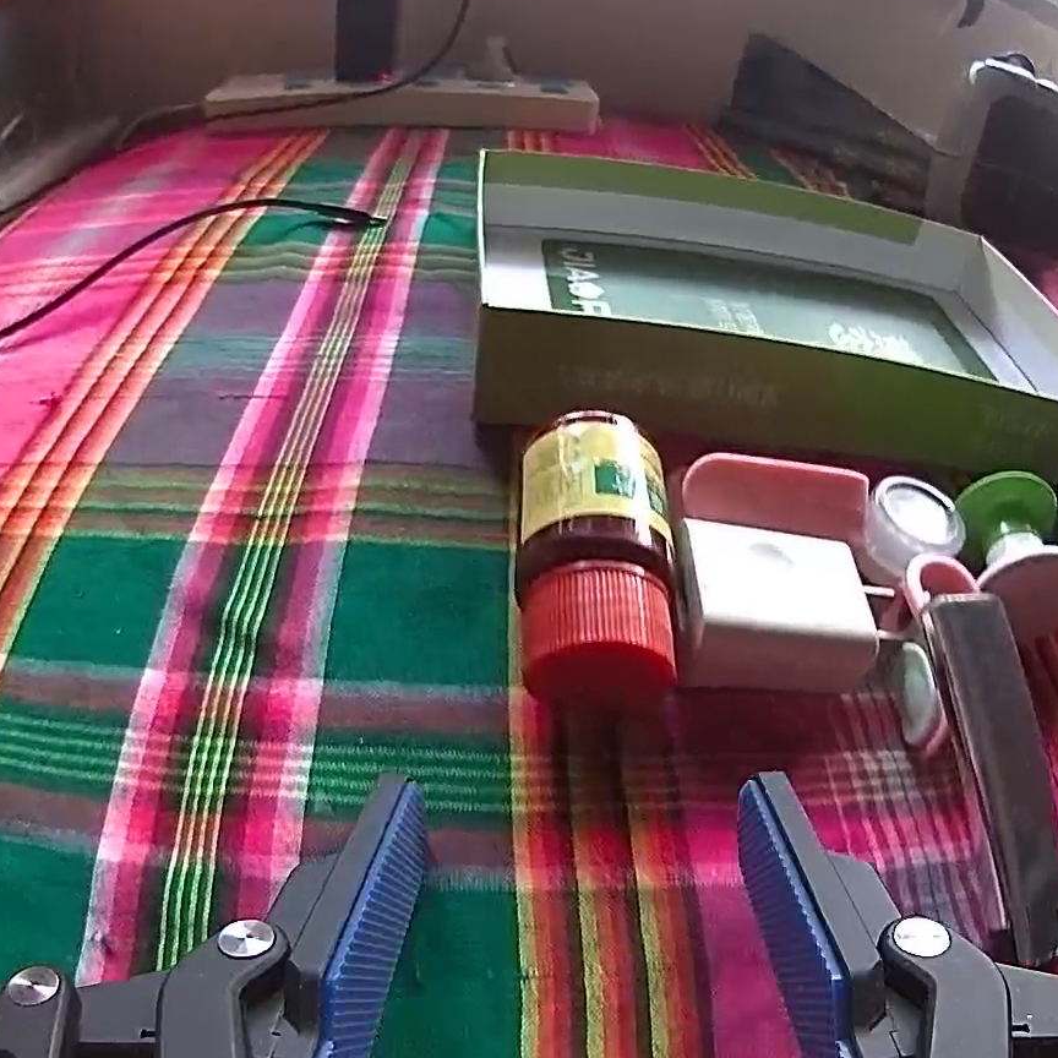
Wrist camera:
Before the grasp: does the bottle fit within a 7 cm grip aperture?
Yes.
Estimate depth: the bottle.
13.5 cm.
